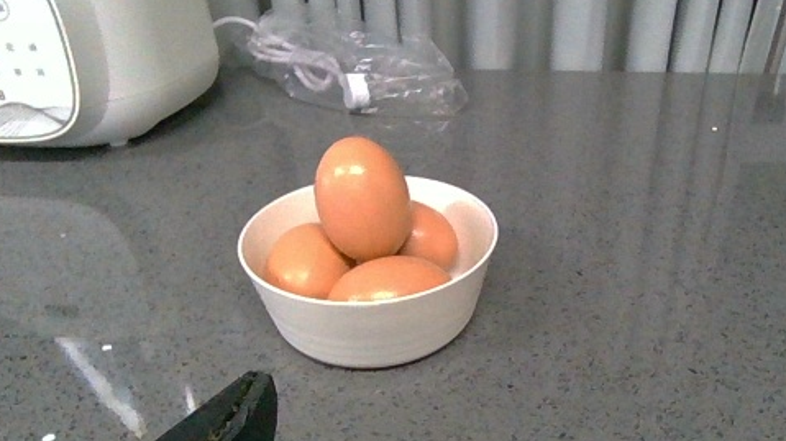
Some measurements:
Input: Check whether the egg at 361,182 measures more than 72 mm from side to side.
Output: No.
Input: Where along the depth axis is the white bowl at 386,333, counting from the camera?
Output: 273 mm.
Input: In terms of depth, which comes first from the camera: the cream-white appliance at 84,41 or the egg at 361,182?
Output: The egg.
